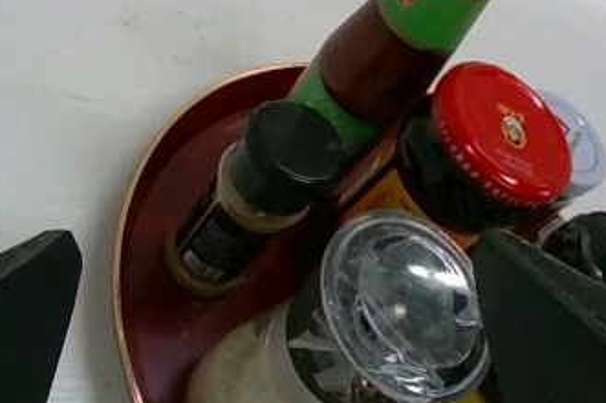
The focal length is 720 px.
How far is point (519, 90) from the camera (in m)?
0.302
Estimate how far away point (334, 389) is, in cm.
21.6
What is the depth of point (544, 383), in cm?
10.8
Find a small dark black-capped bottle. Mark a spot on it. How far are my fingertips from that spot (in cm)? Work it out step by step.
Where the fingertips would meet: pixel (273, 247), depth: about 14.9 cm
Small dark black-capped bottle: pixel (286, 158), depth: about 26.1 cm
Ahead = object depth - fingertip depth = 26.1 - 14.9 = 11.2 cm
Right of the fingertips: about 0.1 cm
Down from the fingertips: about -2.0 cm
Straight-line distance = sqrt(ahead^2 + right^2 + down^2) = sqrt(11.2^2 + 0.1^2 + (-2.0)^2) = 11.4 cm
